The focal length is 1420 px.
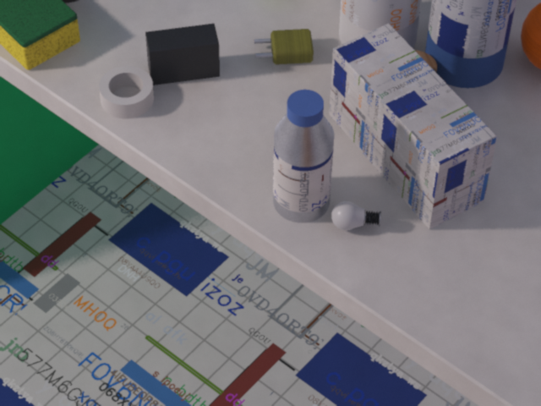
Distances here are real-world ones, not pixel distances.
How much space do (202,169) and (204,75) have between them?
112 mm

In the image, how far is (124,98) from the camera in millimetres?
1302

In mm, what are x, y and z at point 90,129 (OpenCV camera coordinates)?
(-168, -68, 1324)

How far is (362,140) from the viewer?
127.7 cm

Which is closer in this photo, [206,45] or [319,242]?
[319,242]

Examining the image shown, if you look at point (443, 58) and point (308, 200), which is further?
point (443, 58)

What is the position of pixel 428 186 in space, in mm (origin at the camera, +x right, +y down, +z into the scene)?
(133, -14, 1200)

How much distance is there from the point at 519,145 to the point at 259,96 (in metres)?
0.24

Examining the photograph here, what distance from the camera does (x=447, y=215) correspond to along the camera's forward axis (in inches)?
48.58

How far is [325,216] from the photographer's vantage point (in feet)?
4.08

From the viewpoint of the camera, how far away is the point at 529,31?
1.32 m

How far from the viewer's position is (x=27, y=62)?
1.34 m

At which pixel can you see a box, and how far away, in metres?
[411, 125], 1.192 metres

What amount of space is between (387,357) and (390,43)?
1.02 meters

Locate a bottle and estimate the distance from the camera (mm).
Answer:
[303,159], 1171 mm

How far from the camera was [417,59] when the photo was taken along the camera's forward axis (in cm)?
124.0

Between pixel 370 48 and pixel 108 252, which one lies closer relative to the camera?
pixel 370 48

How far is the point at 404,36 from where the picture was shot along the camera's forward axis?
134.3 cm

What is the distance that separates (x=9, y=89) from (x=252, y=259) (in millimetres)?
476
